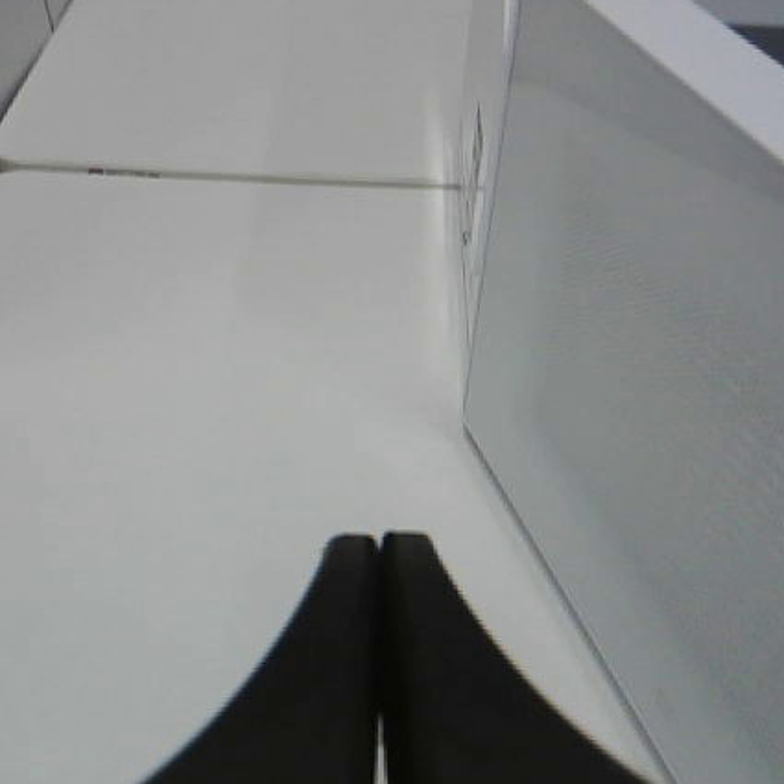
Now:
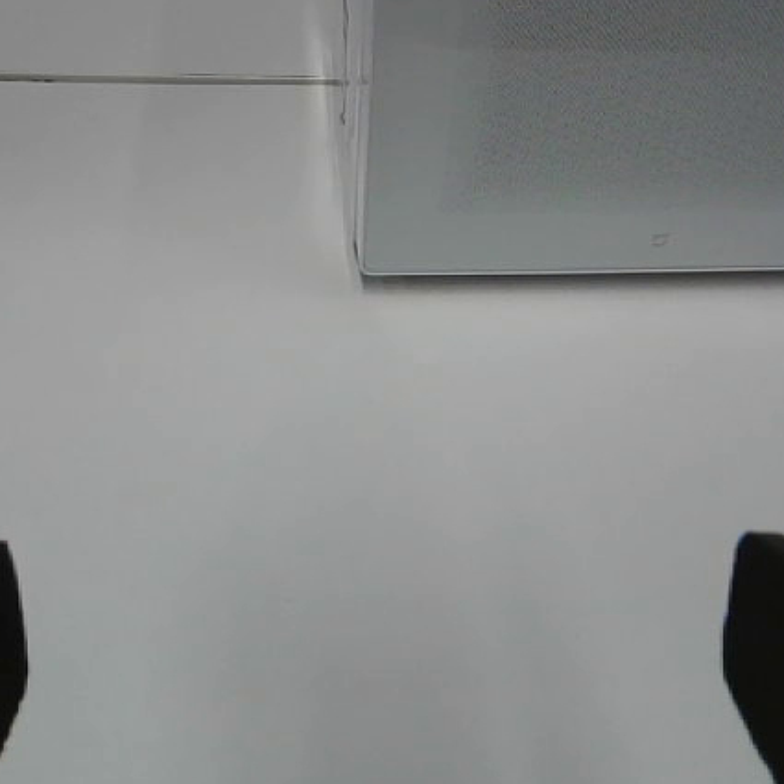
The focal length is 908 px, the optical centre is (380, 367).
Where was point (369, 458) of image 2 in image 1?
hidden
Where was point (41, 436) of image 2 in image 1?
[117, 623]
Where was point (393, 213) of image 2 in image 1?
[529, 386]
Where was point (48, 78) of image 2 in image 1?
[155, 172]
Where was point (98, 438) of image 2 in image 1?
[179, 631]
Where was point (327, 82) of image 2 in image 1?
[447, 186]
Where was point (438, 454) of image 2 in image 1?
[569, 687]
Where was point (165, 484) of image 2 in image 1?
hidden
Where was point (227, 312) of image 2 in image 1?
[330, 473]
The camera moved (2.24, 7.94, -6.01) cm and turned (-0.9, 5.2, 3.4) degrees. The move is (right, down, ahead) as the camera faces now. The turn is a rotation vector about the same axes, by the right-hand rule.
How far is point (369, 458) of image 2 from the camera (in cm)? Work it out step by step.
Same point in image 1: hidden, so can't triangulate
Estimated depth ≈ 44.3 cm
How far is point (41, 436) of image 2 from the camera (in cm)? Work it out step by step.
Same point in image 1: (117, 623)
Lens distortion: small
With the camera's turn undone = (117, 623) rotated by (0.9, -5.2, -3.4) degrees = (42, 633)
Parallax in y = 633 - 436 = 197 px
Pixels from centre = 633 - 367 = 266 px
Depth = (focal length × move down - pixels from centre × move ahead) / parallax = (908 × 7.94 - 266 × (-6.01)) / 197 = (7209.52 - (-1598.66)) / 197 = 8808.18 / 197 = 44.7 cm
